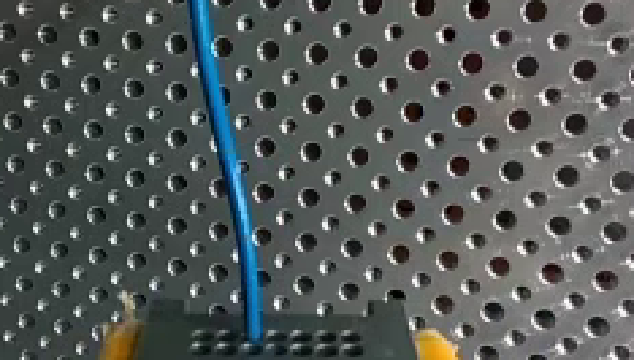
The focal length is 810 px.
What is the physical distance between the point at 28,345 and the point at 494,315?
228 mm

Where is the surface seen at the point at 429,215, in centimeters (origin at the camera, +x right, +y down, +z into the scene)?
(4.6, 1.5, 33.8)

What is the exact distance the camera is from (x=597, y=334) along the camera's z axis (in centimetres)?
33.5

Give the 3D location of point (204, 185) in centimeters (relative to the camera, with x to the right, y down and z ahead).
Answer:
(-4.9, 0.2, 35.6)

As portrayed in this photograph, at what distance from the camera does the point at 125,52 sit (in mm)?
349

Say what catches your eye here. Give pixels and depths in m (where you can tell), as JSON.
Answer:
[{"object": "black connector", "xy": [277, 358]}, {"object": "perforated table", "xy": [567, 161], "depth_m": 0.321}]

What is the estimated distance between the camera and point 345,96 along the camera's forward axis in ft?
1.093

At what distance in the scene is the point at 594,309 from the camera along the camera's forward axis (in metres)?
0.332

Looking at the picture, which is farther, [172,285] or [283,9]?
[172,285]

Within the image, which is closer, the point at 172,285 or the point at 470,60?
the point at 470,60

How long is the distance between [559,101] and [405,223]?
0.249ft

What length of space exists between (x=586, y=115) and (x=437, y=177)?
60mm

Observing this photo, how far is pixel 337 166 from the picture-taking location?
1.119 feet

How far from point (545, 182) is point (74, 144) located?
204 mm

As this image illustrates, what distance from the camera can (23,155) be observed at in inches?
14.69

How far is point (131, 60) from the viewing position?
1.147 ft

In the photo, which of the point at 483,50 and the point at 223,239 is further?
the point at 223,239

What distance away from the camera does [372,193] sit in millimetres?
341
